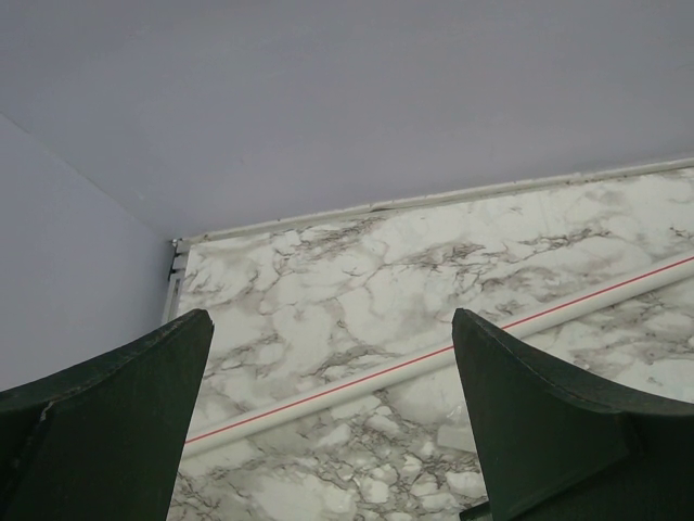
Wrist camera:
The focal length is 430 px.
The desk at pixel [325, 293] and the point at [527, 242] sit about 0.261m from each other.
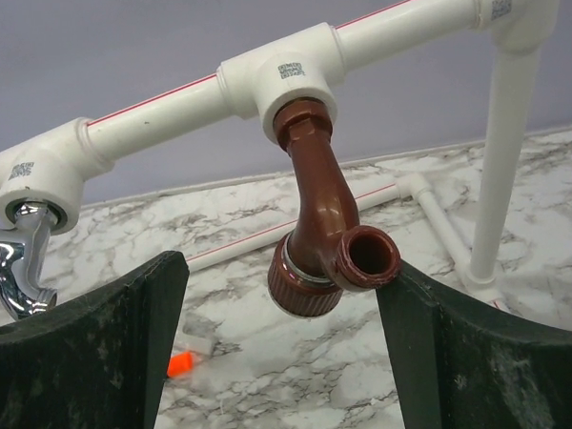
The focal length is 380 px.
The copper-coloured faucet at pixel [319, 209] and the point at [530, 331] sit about 0.080m from each other.
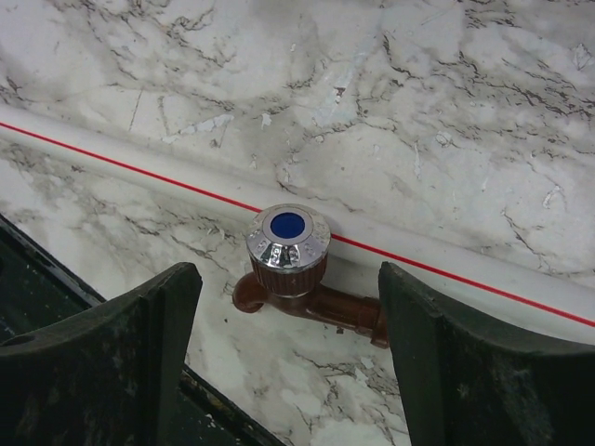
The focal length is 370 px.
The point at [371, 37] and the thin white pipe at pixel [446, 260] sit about 0.125m from each other.
